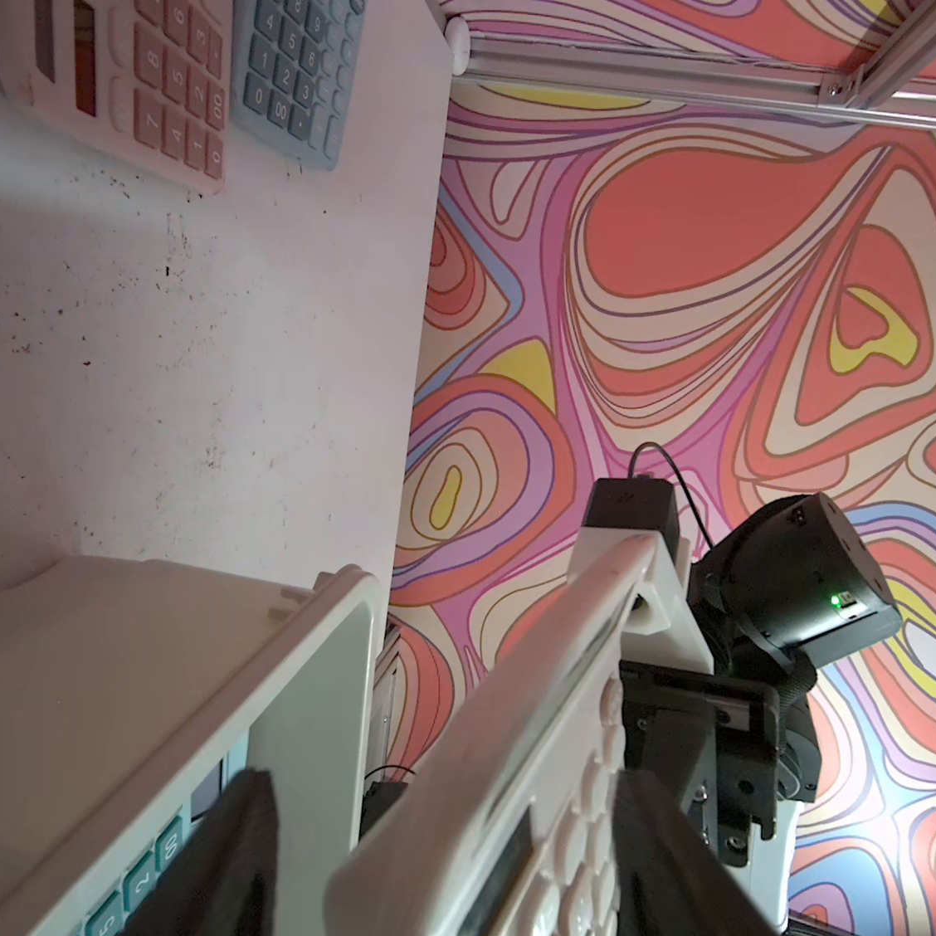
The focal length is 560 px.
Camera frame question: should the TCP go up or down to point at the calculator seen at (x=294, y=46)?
up
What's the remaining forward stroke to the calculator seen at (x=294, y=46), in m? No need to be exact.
0.33 metres
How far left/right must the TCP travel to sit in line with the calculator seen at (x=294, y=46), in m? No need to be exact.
left 0.10 metres
